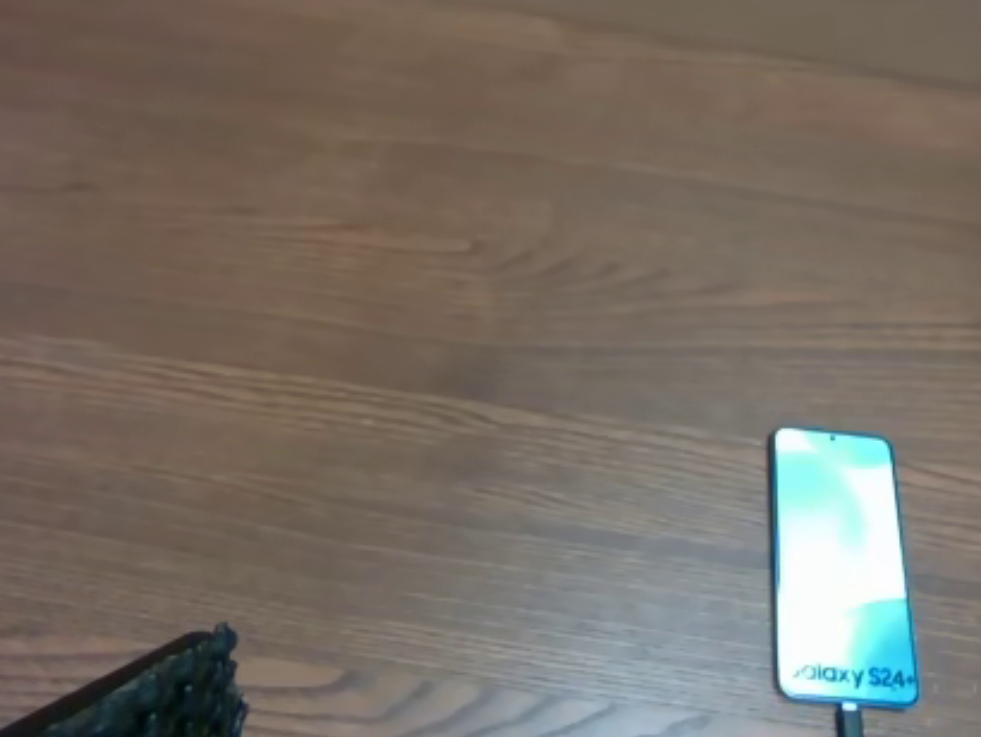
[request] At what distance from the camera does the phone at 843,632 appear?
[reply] I'd say 41.9 centimetres.
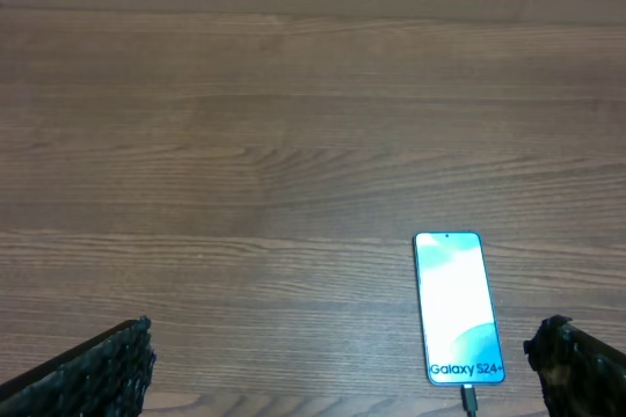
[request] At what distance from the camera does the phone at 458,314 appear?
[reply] I'd say 38.9 centimetres.
